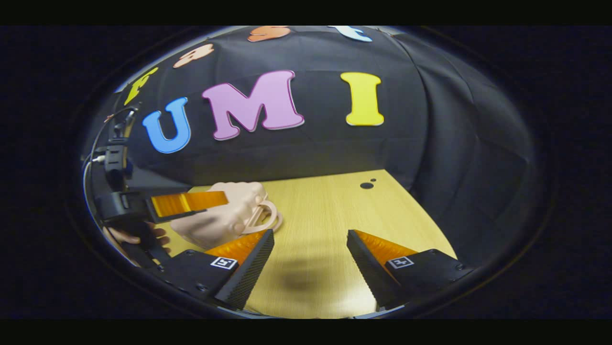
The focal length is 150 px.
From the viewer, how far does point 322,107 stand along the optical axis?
17.01 inches

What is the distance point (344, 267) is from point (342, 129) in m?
0.509

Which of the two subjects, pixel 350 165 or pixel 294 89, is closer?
pixel 294 89

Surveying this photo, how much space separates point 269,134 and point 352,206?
0.416 metres

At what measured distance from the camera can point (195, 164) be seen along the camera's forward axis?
0.574 meters

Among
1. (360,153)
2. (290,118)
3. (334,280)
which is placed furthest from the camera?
(360,153)

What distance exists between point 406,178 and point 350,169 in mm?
401

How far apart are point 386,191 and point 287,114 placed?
0.489m

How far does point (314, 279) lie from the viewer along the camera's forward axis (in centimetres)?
25.3

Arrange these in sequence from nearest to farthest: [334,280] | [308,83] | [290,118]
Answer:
[334,280], [308,83], [290,118]

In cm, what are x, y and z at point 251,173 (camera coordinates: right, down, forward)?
(-25.9, -5.5, 64.6)

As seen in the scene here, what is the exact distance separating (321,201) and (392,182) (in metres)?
0.334

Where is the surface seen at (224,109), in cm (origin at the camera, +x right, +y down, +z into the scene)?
(-30.3, -31.6, 39.4)

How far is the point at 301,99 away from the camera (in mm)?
407

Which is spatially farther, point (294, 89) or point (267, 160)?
point (267, 160)

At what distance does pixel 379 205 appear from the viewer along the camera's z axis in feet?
1.456

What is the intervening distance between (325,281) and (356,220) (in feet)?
0.750

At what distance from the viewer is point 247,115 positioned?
0.430m

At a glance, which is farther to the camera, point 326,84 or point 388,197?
point 388,197

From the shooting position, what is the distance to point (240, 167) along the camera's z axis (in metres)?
0.618

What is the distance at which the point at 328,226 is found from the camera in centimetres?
40.3

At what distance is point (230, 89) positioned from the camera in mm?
339

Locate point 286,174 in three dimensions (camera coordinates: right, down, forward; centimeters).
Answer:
(-9.0, -4.8, 66.0)
